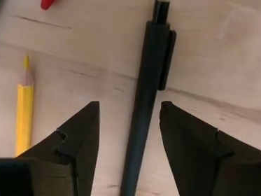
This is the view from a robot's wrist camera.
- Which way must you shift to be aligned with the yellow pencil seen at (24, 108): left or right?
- Left
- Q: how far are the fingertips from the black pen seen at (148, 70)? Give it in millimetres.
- About 21 millimetres
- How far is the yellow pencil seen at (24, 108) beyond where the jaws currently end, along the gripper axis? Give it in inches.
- About 0.2 inches
